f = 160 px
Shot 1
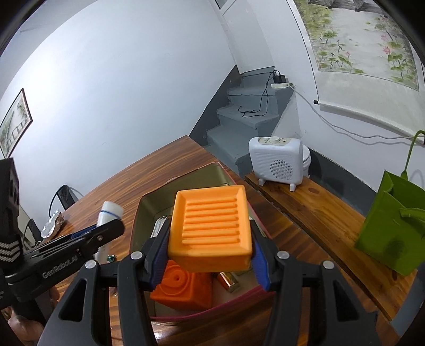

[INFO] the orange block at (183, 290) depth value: 5.4 inches.
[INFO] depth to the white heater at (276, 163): 24.8 inches.
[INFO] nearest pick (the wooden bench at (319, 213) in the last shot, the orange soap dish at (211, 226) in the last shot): The orange soap dish.
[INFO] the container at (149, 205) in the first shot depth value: 12.8 inches.
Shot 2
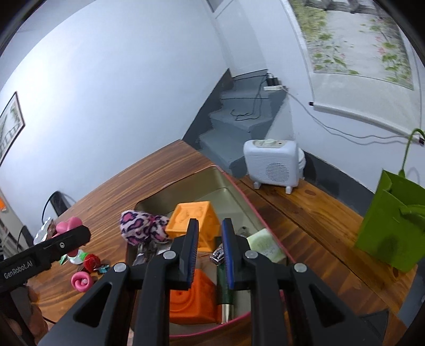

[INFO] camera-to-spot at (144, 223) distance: 8.1 inches.
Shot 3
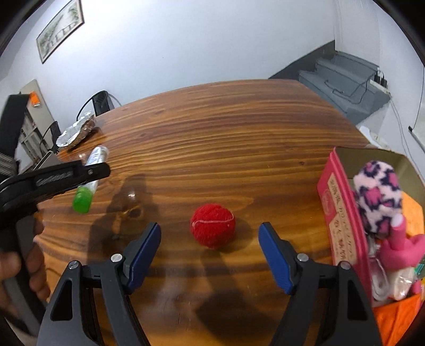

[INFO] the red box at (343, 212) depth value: 4.1 inches.
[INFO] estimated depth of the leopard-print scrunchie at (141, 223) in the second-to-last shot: 7.9 inches.
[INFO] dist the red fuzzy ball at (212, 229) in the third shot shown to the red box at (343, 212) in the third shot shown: 4.6 inches.
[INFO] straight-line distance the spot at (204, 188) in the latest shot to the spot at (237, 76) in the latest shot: 65.4 inches.
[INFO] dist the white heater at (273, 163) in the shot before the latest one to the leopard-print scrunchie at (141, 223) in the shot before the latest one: 22.1 inches.
